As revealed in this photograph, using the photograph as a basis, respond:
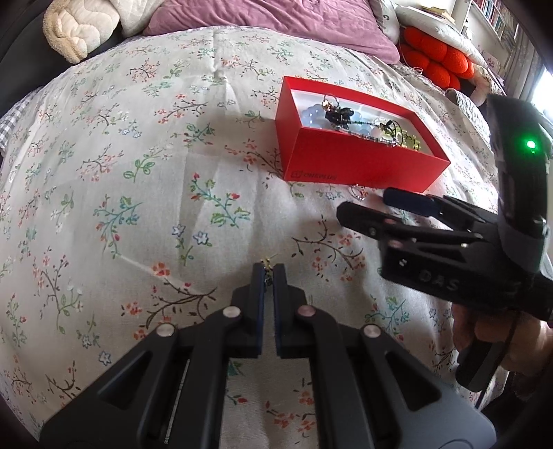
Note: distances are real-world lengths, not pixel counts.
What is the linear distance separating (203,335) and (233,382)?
5.9cm

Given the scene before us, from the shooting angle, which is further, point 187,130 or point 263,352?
point 187,130

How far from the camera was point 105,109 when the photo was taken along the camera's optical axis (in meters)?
0.192

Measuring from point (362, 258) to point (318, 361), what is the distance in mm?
109

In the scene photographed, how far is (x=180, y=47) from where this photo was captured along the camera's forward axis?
0.830ft

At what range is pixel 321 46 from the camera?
1.122 ft

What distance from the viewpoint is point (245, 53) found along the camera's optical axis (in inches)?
10.72

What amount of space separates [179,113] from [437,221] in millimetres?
304

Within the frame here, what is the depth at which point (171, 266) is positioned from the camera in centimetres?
11.9

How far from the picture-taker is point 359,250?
0.150m

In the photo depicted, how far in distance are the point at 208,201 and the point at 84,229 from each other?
0.348 ft

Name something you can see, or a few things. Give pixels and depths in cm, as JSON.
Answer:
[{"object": "bed", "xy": [138, 155], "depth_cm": 16.0}]

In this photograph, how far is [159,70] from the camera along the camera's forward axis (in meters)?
0.236

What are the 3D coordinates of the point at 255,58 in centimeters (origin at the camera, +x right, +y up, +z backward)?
(-1.9, 25.8, -27.4)

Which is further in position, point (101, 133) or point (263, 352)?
point (101, 133)

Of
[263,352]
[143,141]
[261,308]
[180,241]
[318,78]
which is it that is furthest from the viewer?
[318,78]

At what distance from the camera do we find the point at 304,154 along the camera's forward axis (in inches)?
5.88

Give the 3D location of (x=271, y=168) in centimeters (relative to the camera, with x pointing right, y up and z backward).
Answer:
(0.4, 4.2, -17.7)
